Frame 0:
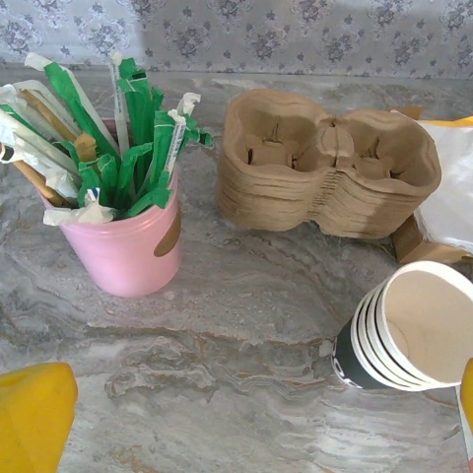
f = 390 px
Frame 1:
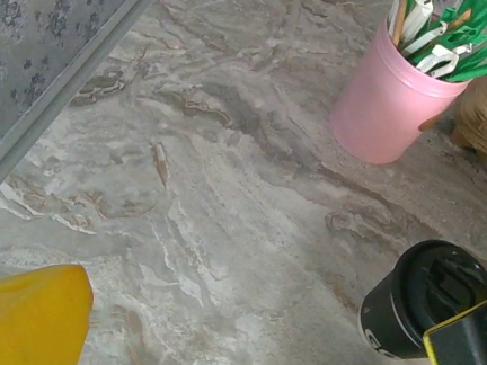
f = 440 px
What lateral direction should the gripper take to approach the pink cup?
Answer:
Right.
